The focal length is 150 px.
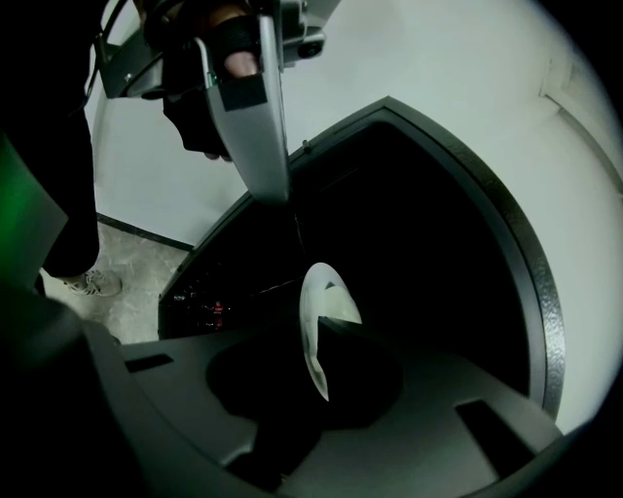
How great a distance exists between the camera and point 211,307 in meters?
0.53

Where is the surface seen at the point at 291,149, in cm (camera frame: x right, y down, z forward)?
(-6.9, -33.1, 44.1)

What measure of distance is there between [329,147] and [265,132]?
97 millimetres

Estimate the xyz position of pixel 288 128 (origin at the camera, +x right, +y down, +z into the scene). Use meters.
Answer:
(-0.073, -0.368, 0.382)

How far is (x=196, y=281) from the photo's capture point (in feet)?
1.15

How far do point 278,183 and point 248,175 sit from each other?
1.8 cm

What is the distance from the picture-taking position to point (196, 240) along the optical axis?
2.514 ft

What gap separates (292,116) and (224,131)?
1.488ft

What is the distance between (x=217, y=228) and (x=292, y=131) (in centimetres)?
38.8

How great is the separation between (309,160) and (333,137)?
0.04 meters

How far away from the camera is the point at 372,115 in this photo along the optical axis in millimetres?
111

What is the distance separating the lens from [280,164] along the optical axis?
71 millimetres

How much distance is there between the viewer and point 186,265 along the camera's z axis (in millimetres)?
281

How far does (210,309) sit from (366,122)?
0.74 metres

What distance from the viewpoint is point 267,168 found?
0.07m

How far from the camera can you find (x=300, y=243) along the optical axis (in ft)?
0.93

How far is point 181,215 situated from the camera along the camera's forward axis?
583mm

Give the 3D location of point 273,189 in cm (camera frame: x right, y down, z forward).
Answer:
(-2.3, -3.5, 8.3)
